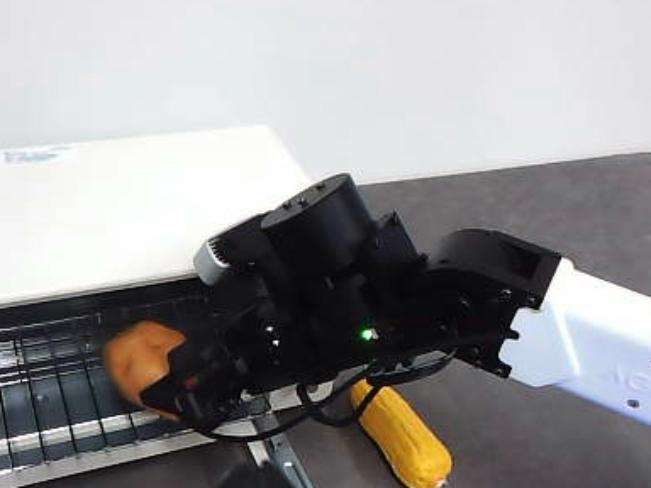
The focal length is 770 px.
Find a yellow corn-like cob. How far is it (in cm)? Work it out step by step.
Location: (416, 453)
Edges: (371, 404), (441, 485)
Size in the image = sqrt((441 - 371)**2 + (485 - 404)**2) = 107 px
True size ~ 9.5 cm
Depth = focal length * true size / size in the image = 770 * 9.5 / 107 = 68.4 cm
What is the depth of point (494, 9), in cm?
94.7
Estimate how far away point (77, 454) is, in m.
0.620
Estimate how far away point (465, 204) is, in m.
1.035
